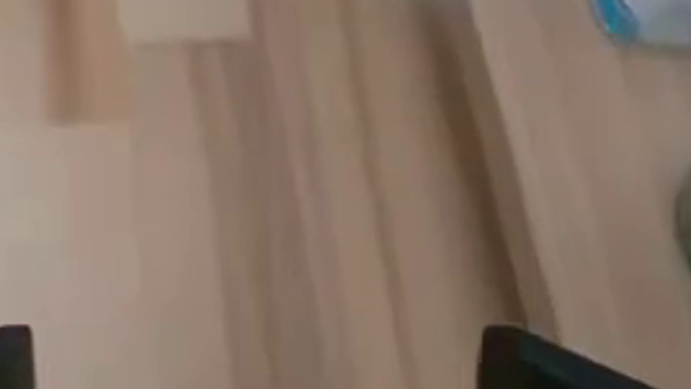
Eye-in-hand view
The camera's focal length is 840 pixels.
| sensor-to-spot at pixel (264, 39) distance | 26.3 cm. |
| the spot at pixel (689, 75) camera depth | 24.9 cm. |
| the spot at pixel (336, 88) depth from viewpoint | 26.5 cm. |
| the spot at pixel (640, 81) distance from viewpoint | 24.4 cm. |
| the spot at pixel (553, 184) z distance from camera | 22.6 cm. |
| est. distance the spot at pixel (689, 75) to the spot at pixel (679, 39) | 1.6 cm. |
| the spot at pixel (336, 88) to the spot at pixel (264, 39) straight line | 2.7 cm. |
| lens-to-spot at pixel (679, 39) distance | 23.8 cm. |
